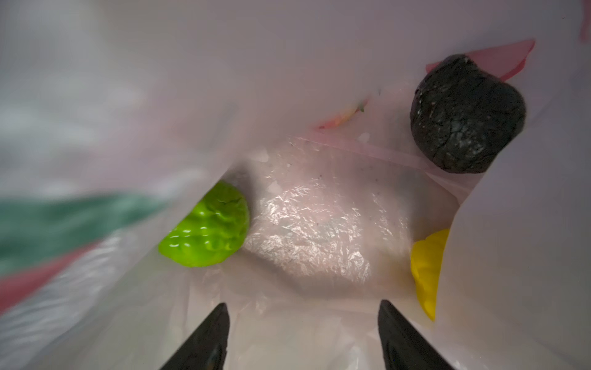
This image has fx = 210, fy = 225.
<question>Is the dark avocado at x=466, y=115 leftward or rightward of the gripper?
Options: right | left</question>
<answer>right</answer>
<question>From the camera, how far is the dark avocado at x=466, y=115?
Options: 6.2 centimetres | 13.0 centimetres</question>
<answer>13.0 centimetres</answer>
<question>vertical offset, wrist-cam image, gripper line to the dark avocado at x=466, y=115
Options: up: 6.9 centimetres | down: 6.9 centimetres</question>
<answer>up: 6.9 centimetres</answer>
